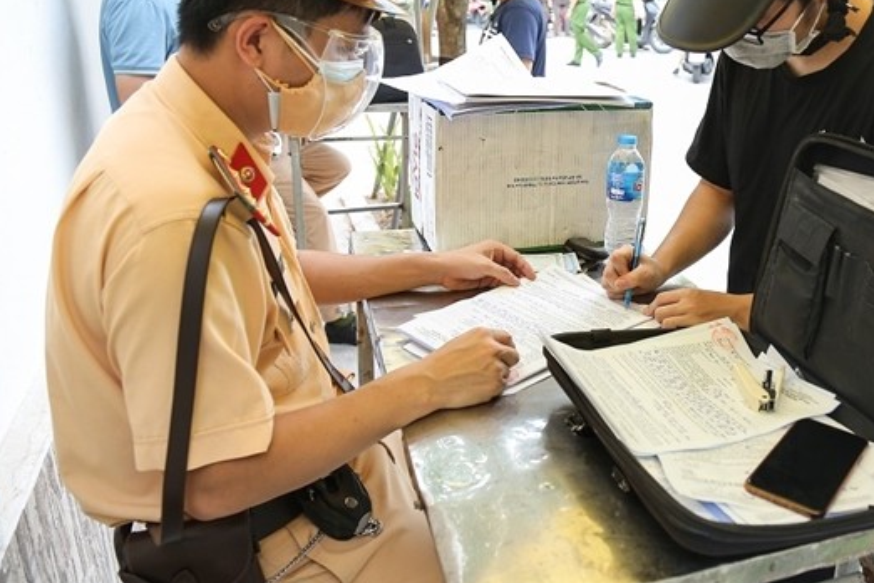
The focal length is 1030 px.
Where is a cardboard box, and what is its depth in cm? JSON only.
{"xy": [516, 173], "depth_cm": 166.8}
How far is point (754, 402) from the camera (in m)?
1.093
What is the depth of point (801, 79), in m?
1.468
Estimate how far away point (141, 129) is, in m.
1.078
